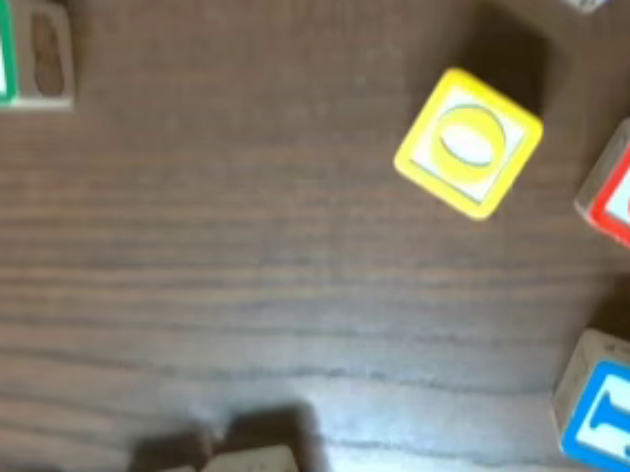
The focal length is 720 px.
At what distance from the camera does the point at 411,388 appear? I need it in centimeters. 23.2
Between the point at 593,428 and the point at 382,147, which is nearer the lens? point at 593,428
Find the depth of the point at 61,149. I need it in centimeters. 24.7
